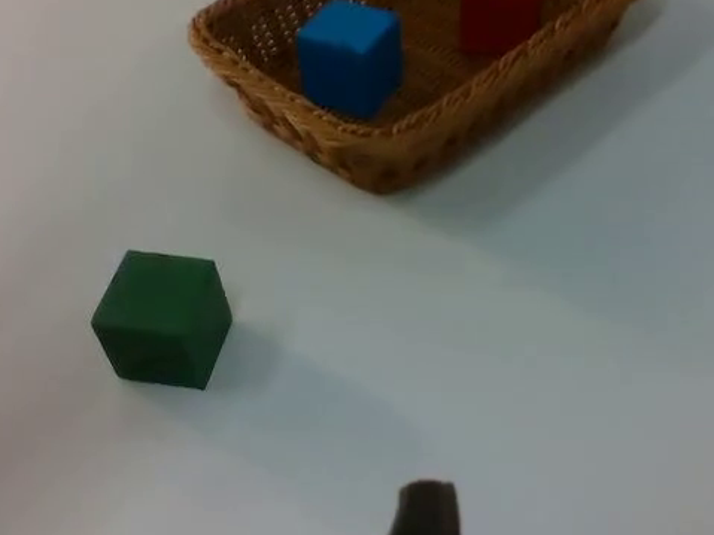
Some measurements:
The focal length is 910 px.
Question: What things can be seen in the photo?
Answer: A woven basket, a blue cube, a red cube, a green cube and a dark gripper tip

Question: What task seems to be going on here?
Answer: Putting cubes into a basket

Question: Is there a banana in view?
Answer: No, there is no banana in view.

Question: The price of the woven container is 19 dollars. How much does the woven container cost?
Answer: 19 dollars

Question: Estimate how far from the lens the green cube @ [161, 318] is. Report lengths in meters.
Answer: 0.452 meters

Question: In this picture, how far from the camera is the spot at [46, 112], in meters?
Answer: 0.650 meters

